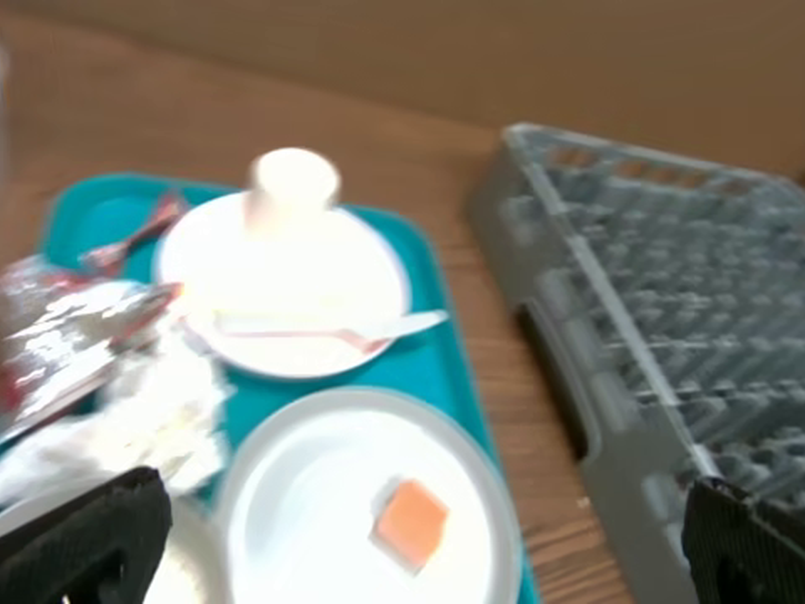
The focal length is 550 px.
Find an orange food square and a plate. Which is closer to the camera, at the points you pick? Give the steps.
Orange food square: pixel (410, 529), depth ~ 31.9 cm
Plate: pixel (356, 438), depth ~ 36.8 cm
Comparison: 31.9 < 36.8
Answer: orange food square
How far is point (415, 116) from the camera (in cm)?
69.6
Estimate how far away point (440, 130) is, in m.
0.698
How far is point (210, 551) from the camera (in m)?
0.271
